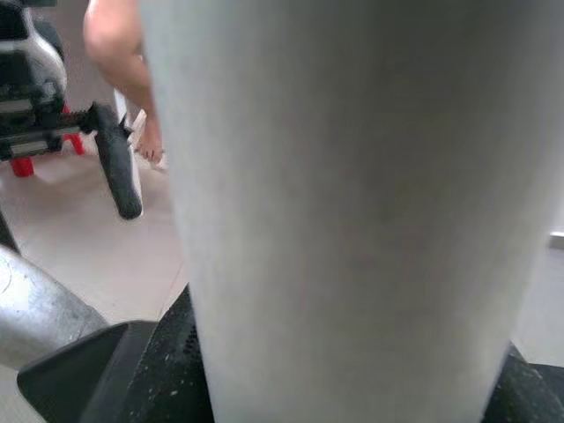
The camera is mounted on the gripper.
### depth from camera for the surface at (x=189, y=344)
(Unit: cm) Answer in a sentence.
From where the picture was taken, the surface at (x=189, y=344) is about 6.6 cm away.

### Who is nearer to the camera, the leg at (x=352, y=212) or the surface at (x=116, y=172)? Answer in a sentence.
Between the leg at (x=352, y=212) and the surface at (x=116, y=172), the one closer to the camera is the leg at (x=352, y=212).

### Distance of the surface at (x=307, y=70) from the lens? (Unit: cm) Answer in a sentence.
The range from the camera to the surface at (x=307, y=70) is 4.2 cm.

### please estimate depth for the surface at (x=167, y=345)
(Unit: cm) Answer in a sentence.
Measured from the camera, the surface at (x=167, y=345) is 6.6 cm away.

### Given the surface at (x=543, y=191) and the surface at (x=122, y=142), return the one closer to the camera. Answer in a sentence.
Between the surface at (x=543, y=191) and the surface at (x=122, y=142), the one closer to the camera is the surface at (x=543, y=191).

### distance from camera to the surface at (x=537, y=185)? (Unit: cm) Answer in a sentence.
The surface at (x=537, y=185) lies at roughly 5.0 cm from the camera.

